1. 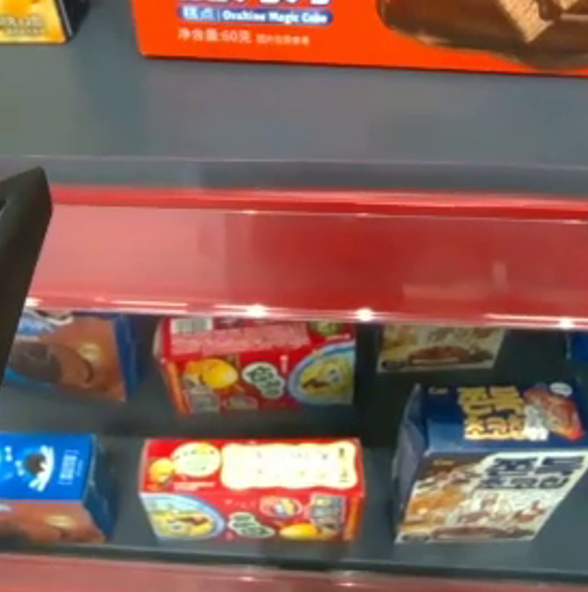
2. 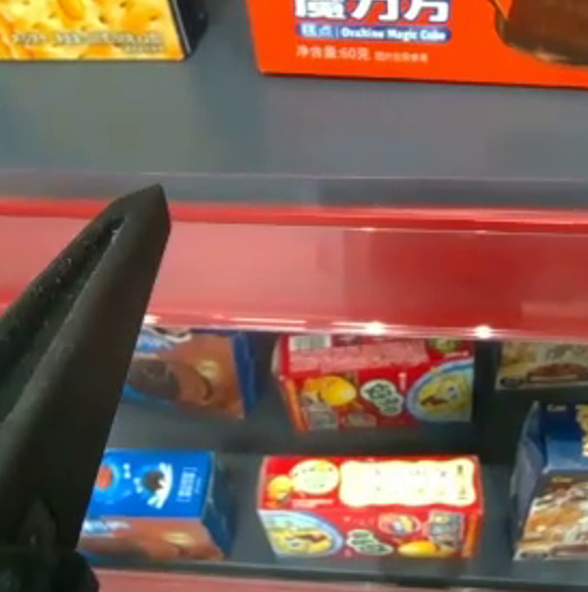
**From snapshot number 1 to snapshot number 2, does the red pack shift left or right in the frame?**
Right

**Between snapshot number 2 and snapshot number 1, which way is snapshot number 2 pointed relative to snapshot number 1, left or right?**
Left

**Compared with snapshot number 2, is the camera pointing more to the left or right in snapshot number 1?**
Right

